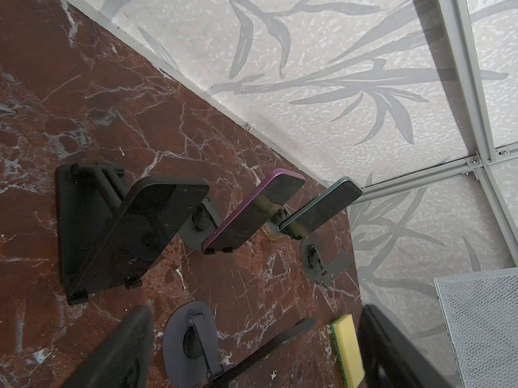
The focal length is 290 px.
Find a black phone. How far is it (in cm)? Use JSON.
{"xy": [319, 210], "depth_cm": 49.8}
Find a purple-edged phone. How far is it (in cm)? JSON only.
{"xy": [281, 184], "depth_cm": 34.3}
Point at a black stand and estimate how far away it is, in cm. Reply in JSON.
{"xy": [118, 223], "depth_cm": 21.8}
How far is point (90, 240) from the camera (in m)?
0.300
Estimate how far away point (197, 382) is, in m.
0.347
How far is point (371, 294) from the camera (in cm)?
82.2
